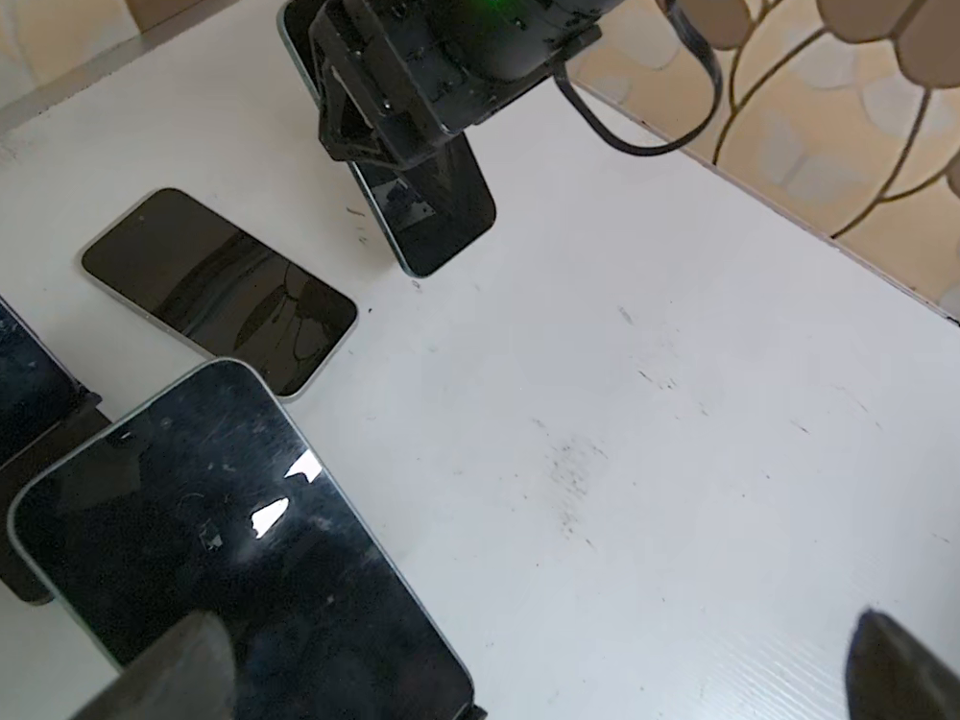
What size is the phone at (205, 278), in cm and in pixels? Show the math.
Real size: about 14.8 cm
Opposite edges: (117, 222), (328, 357)
Size in pixels = sqrt((328 - 117)^2 + (357 - 222)^2) = 250 px
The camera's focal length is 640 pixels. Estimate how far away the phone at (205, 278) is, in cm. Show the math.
Distance = focal length * real size / size in pixels = 640 * 14.8 / 250 = 37.9 cm
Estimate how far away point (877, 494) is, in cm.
41.6
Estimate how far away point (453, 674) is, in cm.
22.6
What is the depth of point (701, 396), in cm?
42.4
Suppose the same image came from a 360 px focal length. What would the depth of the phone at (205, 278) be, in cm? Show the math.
Distance = focal length * real size / size in pixels = 360 * 14.8 / 250 = 21.3 cm
